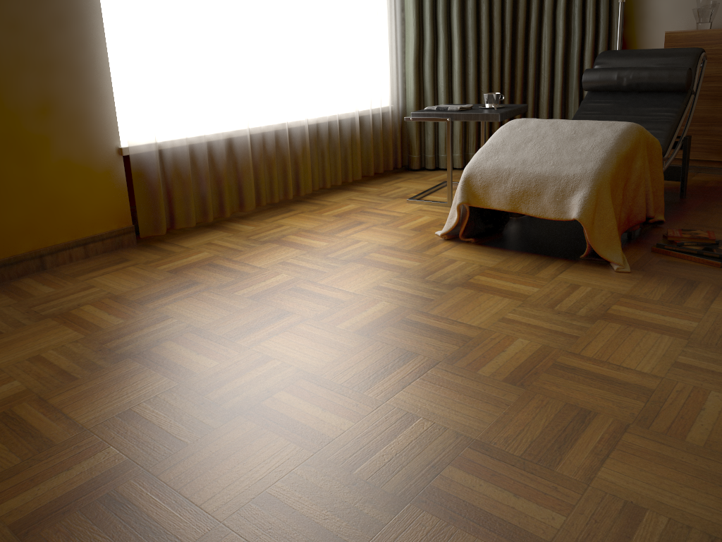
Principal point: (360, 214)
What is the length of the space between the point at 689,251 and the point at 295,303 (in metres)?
1.58

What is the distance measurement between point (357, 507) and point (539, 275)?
1403mm

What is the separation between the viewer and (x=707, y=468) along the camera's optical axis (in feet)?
4.22

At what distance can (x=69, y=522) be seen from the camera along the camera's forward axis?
3.98 ft

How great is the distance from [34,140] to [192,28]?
895 mm

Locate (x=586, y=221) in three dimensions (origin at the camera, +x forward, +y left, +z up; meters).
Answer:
(2.36, -0.86, -0.03)

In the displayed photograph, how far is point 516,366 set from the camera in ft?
5.66

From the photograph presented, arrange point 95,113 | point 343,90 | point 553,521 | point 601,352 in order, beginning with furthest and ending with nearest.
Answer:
point 343,90 → point 95,113 → point 601,352 → point 553,521

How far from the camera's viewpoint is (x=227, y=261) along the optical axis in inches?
107

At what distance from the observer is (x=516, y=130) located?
287cm

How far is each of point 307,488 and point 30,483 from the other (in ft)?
1.97

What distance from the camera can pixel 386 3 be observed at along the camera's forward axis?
4106 mm

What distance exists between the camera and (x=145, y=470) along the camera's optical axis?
136 centimetres

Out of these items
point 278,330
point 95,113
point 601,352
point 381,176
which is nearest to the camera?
point 601,352

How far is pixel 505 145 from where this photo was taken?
2.77 meters

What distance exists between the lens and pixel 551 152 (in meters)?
2.62

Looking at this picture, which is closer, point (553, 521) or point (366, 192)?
point (553, 521)

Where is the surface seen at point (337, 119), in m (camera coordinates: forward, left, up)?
(3.89, 0.15, 0.59)

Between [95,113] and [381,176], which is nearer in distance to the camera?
[95,113]

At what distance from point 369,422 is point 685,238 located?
1699 mm

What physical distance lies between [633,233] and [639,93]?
114 centimetres

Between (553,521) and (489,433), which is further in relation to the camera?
(489,433)

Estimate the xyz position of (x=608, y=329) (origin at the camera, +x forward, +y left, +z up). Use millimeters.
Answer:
(1918, -763, -354)
